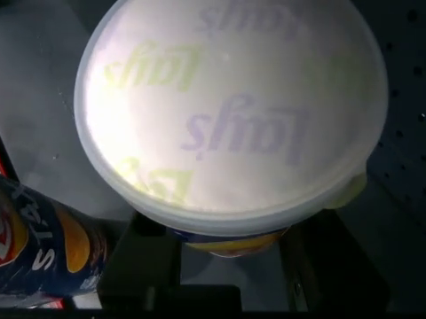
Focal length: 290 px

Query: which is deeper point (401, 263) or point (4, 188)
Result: point (401, 263)
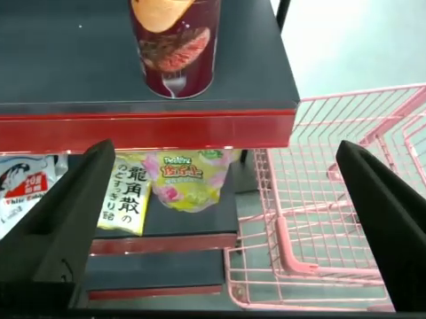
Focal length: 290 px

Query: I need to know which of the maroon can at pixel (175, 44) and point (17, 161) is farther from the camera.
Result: point (17, 161)
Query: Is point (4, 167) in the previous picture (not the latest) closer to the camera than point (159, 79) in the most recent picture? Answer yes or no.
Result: no
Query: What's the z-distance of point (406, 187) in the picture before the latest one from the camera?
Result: 25.1 centimetres
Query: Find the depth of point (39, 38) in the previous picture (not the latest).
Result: 34.0 centimetres
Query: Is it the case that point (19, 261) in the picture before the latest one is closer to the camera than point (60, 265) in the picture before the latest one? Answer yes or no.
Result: yes
